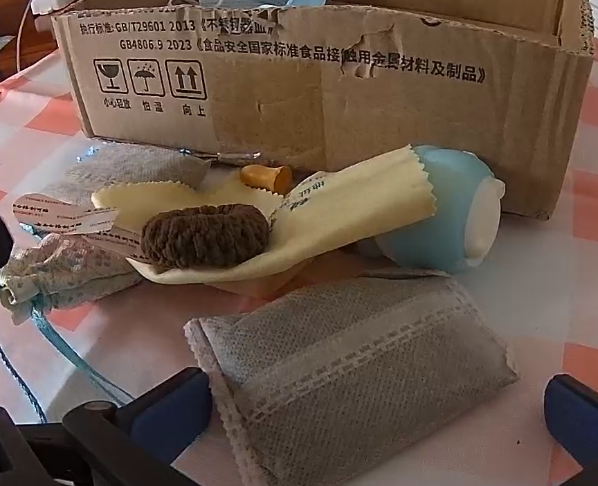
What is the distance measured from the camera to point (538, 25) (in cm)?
34.9

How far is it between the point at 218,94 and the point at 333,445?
6.10 inches

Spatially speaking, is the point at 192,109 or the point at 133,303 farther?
the point at 192,109

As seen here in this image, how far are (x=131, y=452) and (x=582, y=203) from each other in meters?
0.210

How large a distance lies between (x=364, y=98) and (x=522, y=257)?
8.7cm

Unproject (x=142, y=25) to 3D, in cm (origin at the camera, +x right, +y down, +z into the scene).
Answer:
(-7.3, -9.6, 21.0)

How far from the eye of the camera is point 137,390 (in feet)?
0.516

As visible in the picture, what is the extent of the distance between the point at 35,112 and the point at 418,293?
297mm

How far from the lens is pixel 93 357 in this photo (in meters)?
0.168

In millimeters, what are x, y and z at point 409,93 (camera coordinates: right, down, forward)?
(39, -55, 181)

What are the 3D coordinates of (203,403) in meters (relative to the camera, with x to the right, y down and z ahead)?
(-0.027, 0.043, 0.136)

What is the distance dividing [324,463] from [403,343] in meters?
0.042

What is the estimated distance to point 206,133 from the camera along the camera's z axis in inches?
9.38

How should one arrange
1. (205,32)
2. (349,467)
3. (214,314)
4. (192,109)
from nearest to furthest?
(349,467) < (214,314) < (205,32) < (192,109)

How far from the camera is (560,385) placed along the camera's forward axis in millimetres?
120

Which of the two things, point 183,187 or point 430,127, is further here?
point 183,187

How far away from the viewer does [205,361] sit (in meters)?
0.148

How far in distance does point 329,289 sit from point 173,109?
0.130 m

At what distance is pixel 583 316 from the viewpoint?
161 mm

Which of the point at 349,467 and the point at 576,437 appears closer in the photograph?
the point at 576,437

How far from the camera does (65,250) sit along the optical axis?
0.167 meters

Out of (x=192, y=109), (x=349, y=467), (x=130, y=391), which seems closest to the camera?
(x=349, y=467)

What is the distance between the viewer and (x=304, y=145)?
0.218 meters
